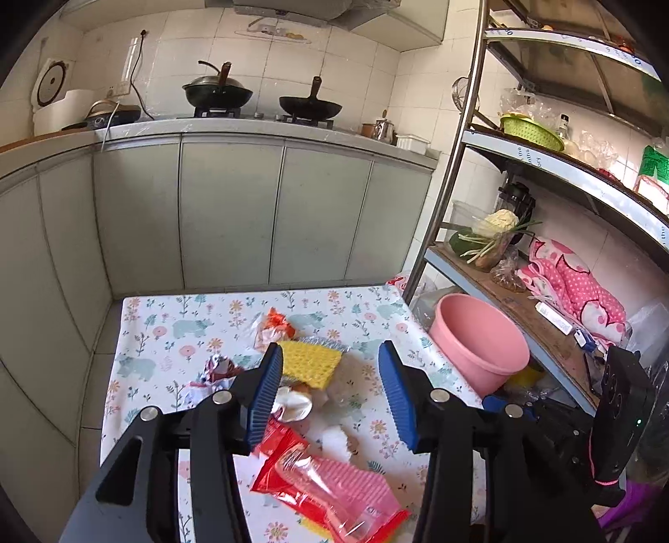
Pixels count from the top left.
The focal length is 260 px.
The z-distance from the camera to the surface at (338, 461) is 20.4 cm.
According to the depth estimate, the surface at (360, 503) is 15.5 cm from the camera.
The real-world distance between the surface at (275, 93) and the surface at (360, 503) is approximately 163.9 cm.
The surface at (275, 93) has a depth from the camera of 114.3 cm.
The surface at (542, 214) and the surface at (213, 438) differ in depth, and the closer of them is the surface at (213, 438).
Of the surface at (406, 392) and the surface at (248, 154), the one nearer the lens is the surface at (406, 392).
